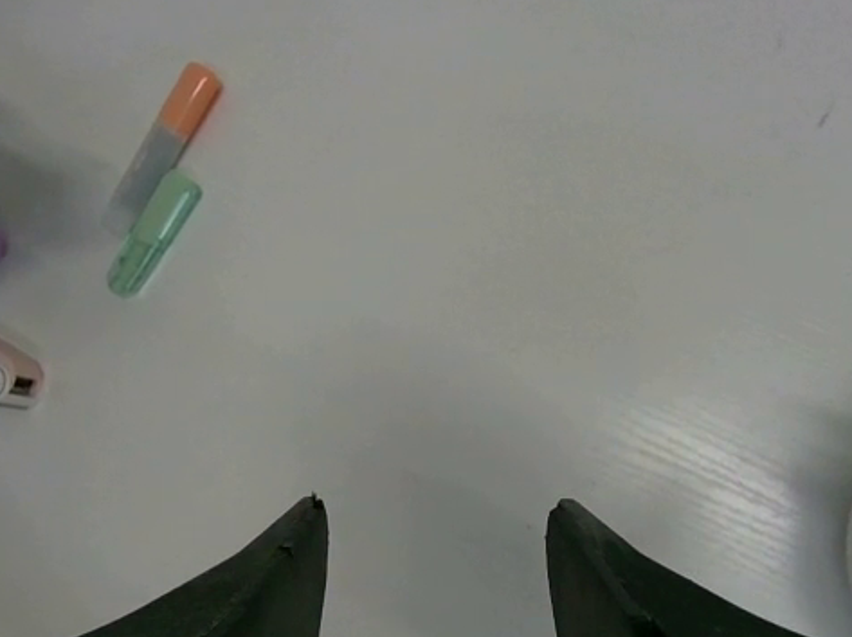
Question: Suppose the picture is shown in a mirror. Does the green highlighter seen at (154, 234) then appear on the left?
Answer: No.

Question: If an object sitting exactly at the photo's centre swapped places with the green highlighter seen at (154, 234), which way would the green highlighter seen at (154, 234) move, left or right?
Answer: Right.

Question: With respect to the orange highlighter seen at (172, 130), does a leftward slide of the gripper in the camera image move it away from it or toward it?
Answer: Toward it.

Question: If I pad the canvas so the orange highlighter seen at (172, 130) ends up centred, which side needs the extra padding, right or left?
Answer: Left.

